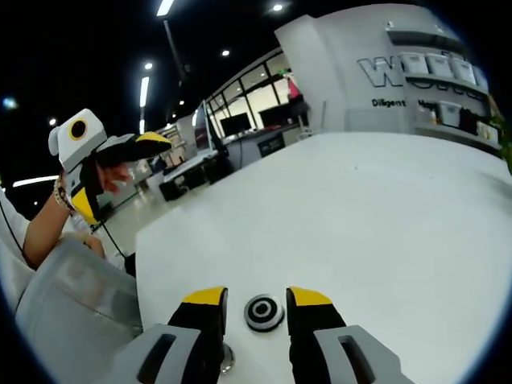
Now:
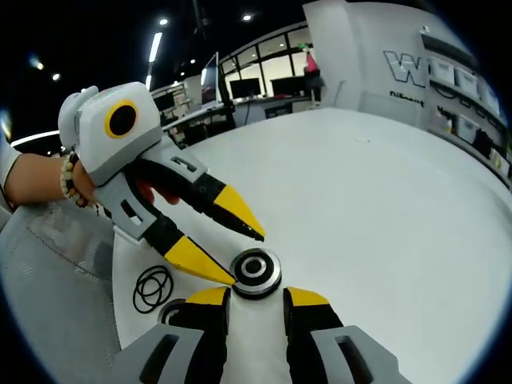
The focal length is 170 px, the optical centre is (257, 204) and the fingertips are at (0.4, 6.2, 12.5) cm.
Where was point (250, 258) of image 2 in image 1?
[259, 303]
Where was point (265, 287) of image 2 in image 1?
[272, 322]
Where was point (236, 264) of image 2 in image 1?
[248, 308]
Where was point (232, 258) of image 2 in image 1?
[245, 303]
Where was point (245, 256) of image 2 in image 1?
[255, 301]
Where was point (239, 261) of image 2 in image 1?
[250, 305]
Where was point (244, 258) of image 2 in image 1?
[254, 302]
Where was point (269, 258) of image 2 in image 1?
[273, 301]
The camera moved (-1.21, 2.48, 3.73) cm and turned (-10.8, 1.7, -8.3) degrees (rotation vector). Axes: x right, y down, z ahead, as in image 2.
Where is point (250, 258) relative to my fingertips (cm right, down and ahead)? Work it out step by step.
Match in image 1: (259, 303)
Lens distortion: too large to triangulate
Depth: about 13.3 cm
Right of the camera: about -0.5 cm
Down from the camera: about 4.4 cm
From the fingertips = (right, down, depth) - fingertips = (-0.5, 4.4, 13.3) - (0.4, 6.2, 12.5) = (-0.9, -1.8, 0.8) cm
Between the fingers? maybe
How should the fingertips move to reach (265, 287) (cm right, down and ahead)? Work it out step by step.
Match in image 1: (272, 322)
Lens distortion: too large to triangulate
Depth: about 11.3 cm
Right of the camera: about 0.6 cm
Down from the camera: about 6.0 cm
From the fingertips = (right, down, depth) - fingertips = (0.6, 6.0, 11.3) - (0.4, 6.2, 12.5) = (0.2, -0.2, -1.2) cm
Between the fingers? yes
